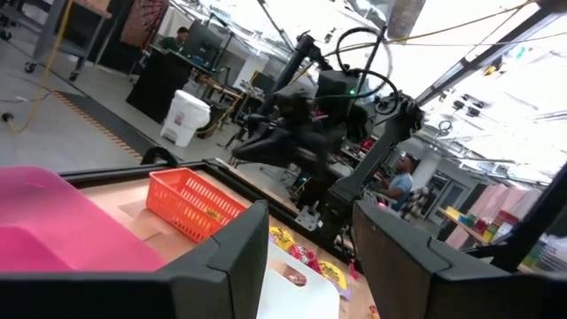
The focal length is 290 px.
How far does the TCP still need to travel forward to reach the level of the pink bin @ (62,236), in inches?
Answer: roughly 6 in
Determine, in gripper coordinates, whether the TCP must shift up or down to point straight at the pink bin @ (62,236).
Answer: down
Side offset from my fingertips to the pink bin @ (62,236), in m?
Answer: left 0.24 m
